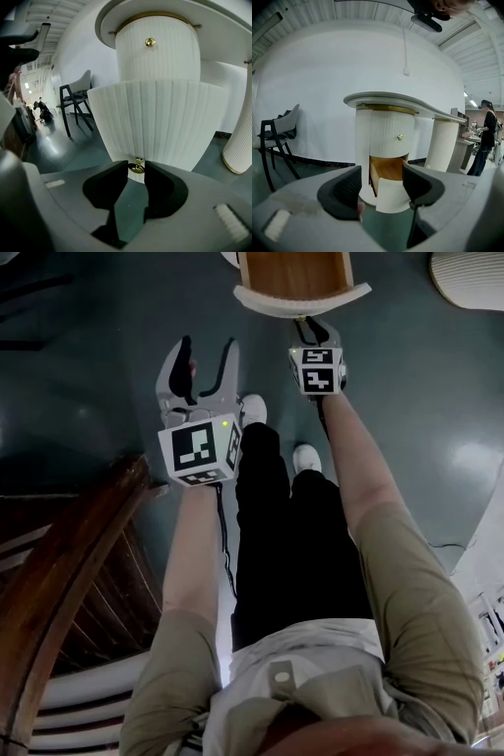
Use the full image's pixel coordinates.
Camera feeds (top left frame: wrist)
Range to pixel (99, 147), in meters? 0.694 meters
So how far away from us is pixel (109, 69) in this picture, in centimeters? 77.2 centimeters
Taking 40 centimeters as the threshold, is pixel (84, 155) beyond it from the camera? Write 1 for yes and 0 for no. 1
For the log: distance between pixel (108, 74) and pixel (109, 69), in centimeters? 6.9 centimeters
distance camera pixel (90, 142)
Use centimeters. 77.2 centimeters
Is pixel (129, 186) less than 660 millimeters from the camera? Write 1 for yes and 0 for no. 1
